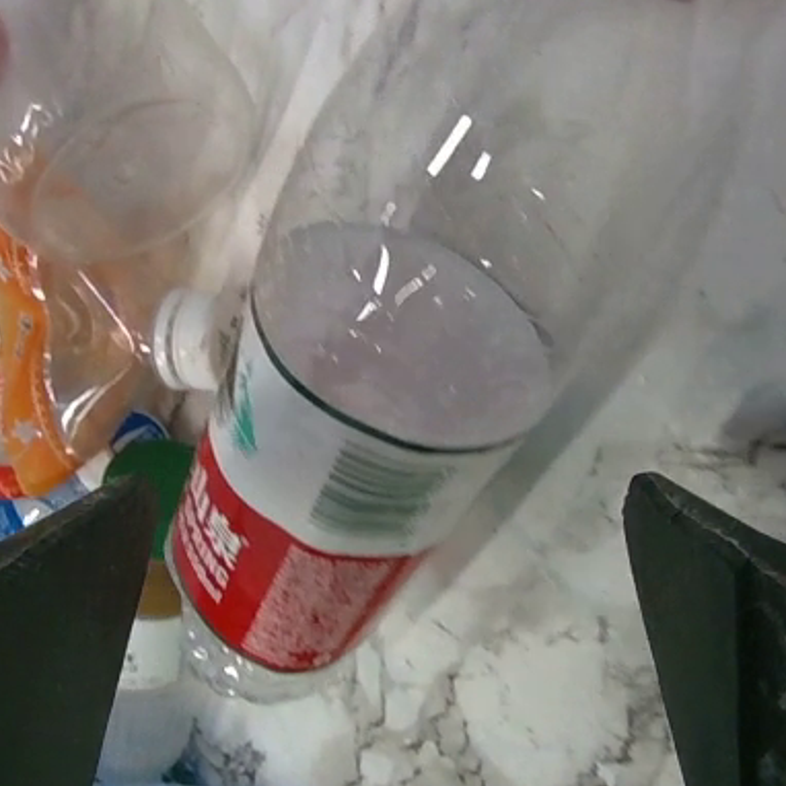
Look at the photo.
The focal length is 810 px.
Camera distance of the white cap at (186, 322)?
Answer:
It's roughly 23.5 cm from the lens.
